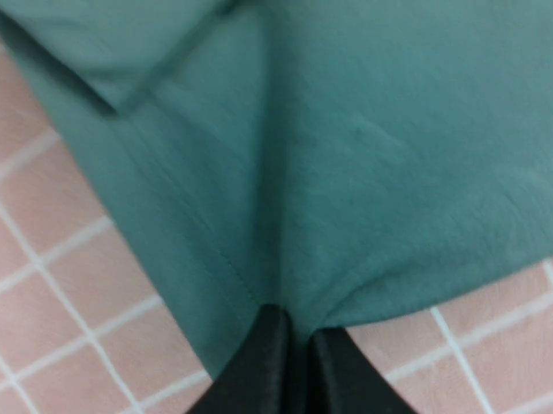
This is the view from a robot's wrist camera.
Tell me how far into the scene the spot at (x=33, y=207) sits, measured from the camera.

approximately 22.7 cm

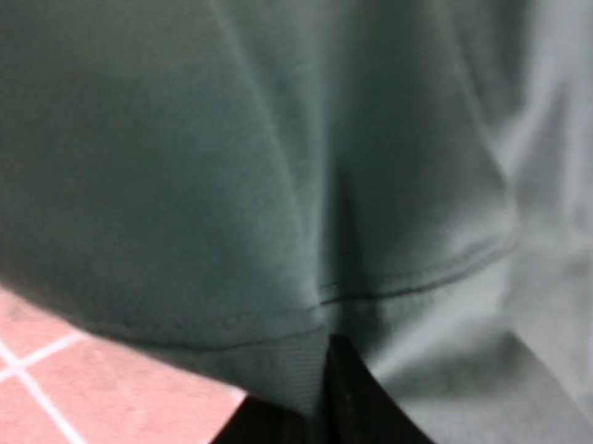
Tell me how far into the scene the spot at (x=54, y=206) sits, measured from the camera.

approximately 11.1 cm

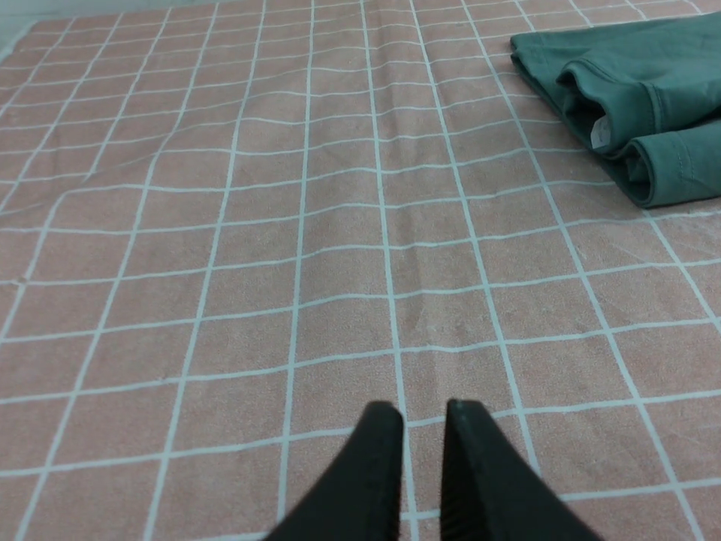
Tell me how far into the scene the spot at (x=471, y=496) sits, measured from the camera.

approximately 8.5 cm

